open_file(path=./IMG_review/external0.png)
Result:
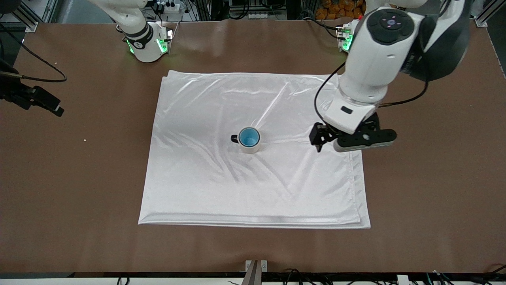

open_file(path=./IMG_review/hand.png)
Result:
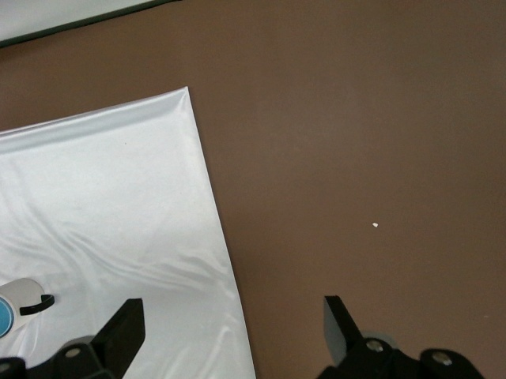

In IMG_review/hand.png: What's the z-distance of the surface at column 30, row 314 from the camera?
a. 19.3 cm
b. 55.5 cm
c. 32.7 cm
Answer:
b.
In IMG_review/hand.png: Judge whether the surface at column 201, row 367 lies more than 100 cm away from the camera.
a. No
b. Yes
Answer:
a.
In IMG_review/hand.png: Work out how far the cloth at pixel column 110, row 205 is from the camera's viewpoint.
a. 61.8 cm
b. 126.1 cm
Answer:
a.
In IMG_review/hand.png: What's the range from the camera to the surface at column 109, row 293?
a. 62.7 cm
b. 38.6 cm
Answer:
a.
